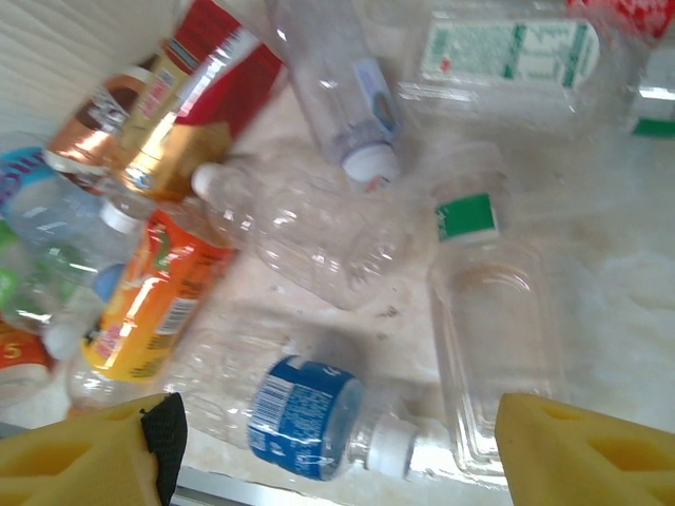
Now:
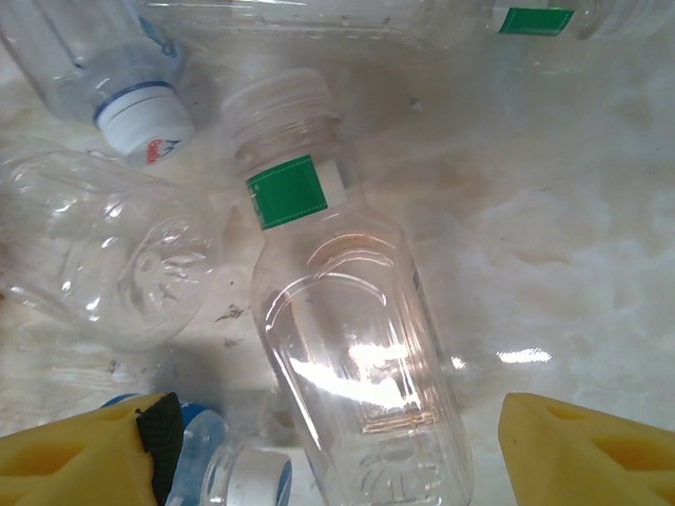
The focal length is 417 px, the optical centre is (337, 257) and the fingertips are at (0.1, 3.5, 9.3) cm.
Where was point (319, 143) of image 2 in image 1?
[492, 188]
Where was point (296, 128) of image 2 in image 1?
[477, 177]
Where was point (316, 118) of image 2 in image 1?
[492, 172]
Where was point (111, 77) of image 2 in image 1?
[358, 136]
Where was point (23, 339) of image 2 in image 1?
[226, 309]
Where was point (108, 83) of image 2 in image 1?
[356, 139]
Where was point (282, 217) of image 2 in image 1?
[459, 232]
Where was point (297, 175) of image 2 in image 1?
[476, 204]
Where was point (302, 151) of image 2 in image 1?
[480, 190]
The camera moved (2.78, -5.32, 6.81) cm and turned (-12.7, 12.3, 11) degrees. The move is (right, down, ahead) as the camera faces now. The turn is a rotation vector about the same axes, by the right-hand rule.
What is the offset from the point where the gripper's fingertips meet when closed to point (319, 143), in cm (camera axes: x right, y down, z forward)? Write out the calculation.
Same point in image 1: (492, 188)
Lens distortion: small
Corrected for the turn = (492, 188) rotated by (12.7, -12.3, -11) degrees = (379, 73)
Shift in y = 73 − 143 = -70 px
Pixels from centre = 73 − 257 = -184 px
Depth = (focal length × move down − pixels from centre × move ahead) ÷ shift = (417 × (-5.32) − (-184) × 6.81) ÷ (-70) = (-2218.44 − (-1253.04)) ÷ (-70) = -965.4 ÷ (-70) = 13.8 cm
Right of the camera = (x − centre x) × depth ÷ focal length = (319 − 337) × 13.8 ÷ 417 = -0.6 cm
Down from the camera = (y − centre y) × depth ÷ focal length = (143 − 257) × 13.8 ÷ 417 = -3.8 cm
From the fingertips = (right, down, depth) − fingertips = (-0.6, -3.8, 13.8) − (0.1, 3.5, 9.3) = (-0.7, -7.3, 4.5) cm
Between the fingers? no
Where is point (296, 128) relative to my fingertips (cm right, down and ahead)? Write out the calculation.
Same point in image 1: (477, 177)
Lens distortion: small
Corrected for the turn = (477, 177) rotated by (12.7, -12.3, -11) degrees = (363, 63)
Shift in x = 363 − 296 = 67 px
Pixels from centre = 363 − 337 = 26 px
Depth = (focal length × move right − pixels from centre × move ahead) ÷ shift = (417 × 2.78 − 26 × 6.81) ÷ 67 = (1159.26 − 177.06) ÷ 67 = 982.2 ÷ 67 = 14.7 cm
Right of the camera = (x − centre x) × depth ÷ focal length = (296 − 337) × 14.7 ÷ 417 = -1.4 cm
Down from the camera = (y − centre y) × depth ÷ focal length = (128 − 257) × 14.7 ÷ 417 = -4.5 cm
From the fingertips = (right, down, depth) − fingertips = (-1.4, -4.5, 14.7) − (0.1, 3.5, 9.3) = (-1.5, -8.0, 5.4) cm
Between the fingers? no
